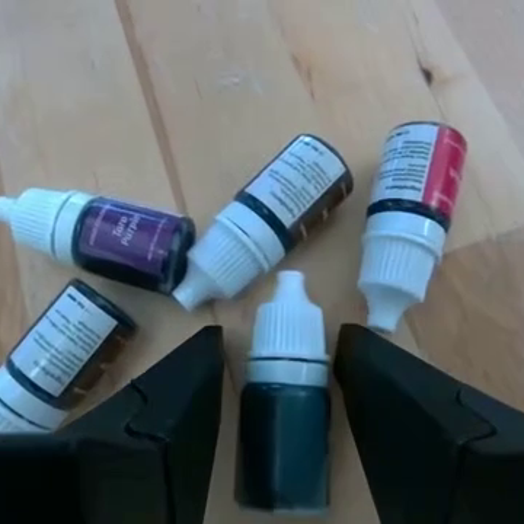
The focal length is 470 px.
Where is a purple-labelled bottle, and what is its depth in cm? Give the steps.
Location: (120, 239)
Edges: (81, 268), (99, 196)
Span in pixels = √((99 − 81)² + (268 − 196)²) = 74 px
Actual span ≈ 1.6 cm
Distance from the camera = focal length × actual span ÷ span in pixels = 470 × 1.6 ÷ 74 = 10.2 cm
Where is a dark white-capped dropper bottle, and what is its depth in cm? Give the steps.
Location: (283, 465)
Edges: (242, 392), (328, 393)
Span in pixels = √((328 − 242)² + (393 − 392)²) = 86 px
Actual span ≈ 1.7 cm
Distance from the camera = focal length × actual span ÷ span in pixels = 470 × 1.7 ÷ 86 = 9.3 cm
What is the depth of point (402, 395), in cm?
7.2
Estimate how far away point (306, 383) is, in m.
0.093
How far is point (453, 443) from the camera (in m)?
0.059
